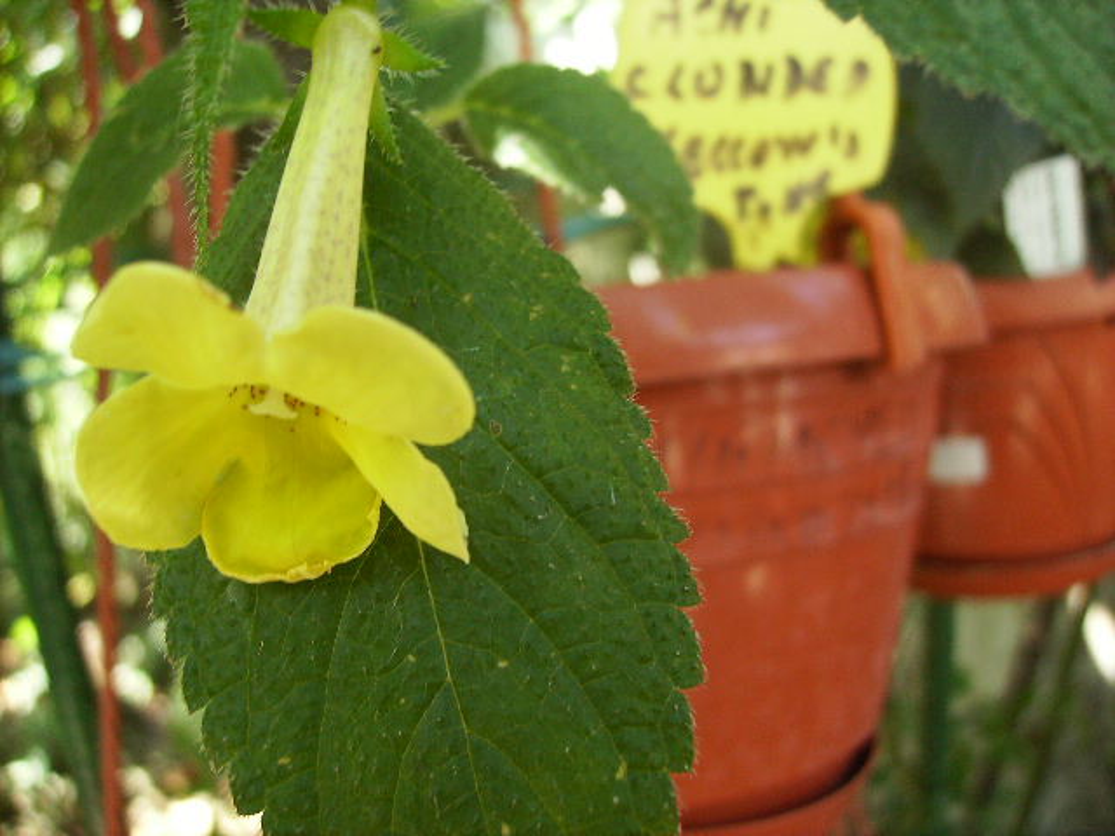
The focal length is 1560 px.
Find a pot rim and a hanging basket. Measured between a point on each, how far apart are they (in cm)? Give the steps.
Pot rim: pixel (783, 319), depth ≈ 37.0 cm
Hanging basket: pixel (795, 500), depth ≈ 37.8 cm
Offset across the image ≈ 4.3 cm
Depth offset = 37.8 − 37.0 = 0.8 cm
Distance = √(offset across the image² + depth offset²) = √(4.3² + 0.8²) = 4.4 cm
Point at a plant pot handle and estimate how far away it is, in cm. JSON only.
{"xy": [882, 274], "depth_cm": 38.7}
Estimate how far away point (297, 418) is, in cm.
25.3
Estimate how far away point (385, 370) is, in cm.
22.4
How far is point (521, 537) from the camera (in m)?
0.265
